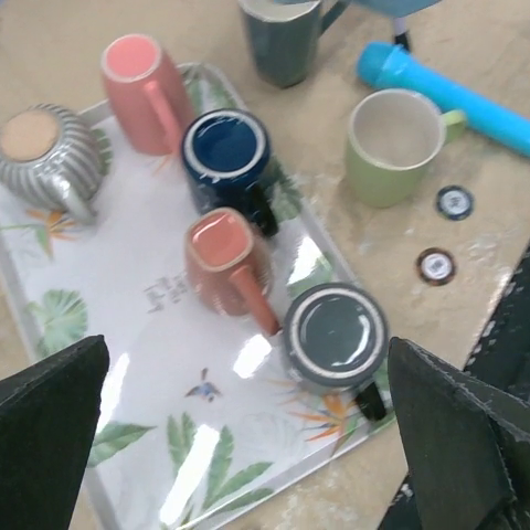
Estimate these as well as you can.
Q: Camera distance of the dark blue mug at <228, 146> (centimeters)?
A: Approximately 42.4 centimeters
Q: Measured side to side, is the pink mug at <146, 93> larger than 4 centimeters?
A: Yep
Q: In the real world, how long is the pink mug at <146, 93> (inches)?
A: Approximately 4.7 inches
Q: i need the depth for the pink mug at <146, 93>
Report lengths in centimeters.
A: Approximately 43.9 centimeters
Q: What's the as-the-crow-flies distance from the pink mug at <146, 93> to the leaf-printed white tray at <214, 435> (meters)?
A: Approximately 0.321 meters
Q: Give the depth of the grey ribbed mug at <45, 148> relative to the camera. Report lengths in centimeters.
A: Approximately 44.0 centimeters
